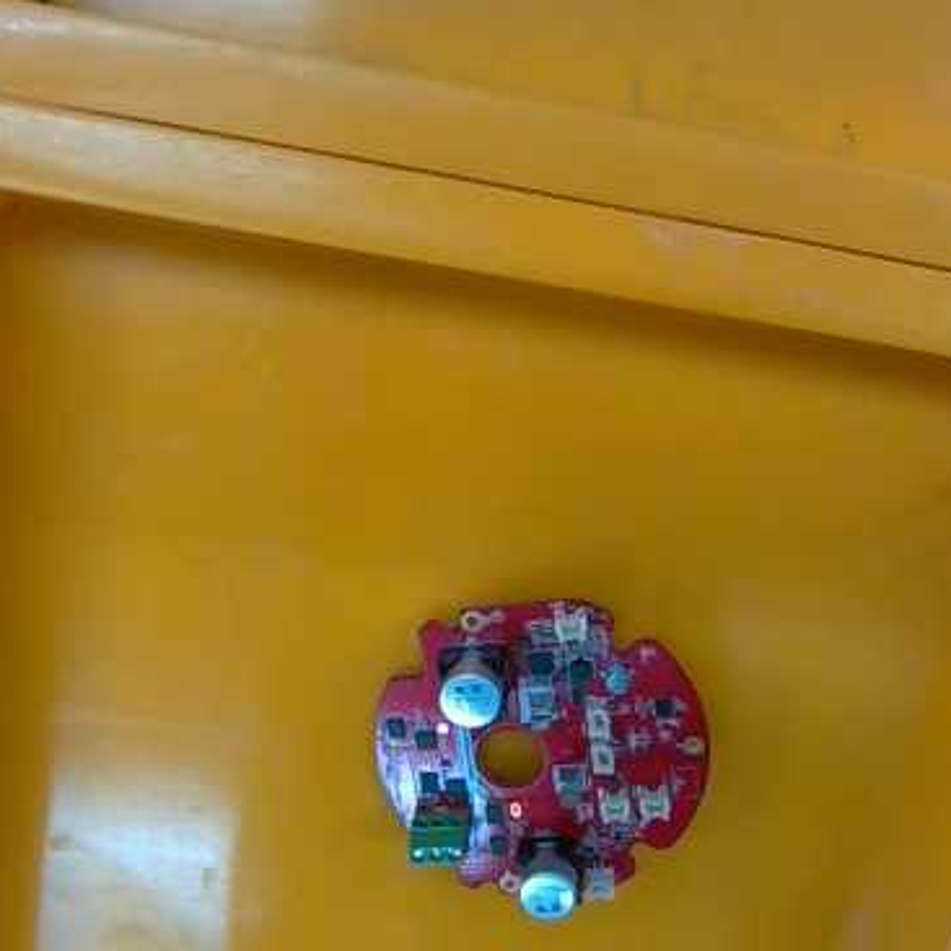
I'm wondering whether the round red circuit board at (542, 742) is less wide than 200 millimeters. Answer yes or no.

Yes

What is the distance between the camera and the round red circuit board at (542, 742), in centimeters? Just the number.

27.9

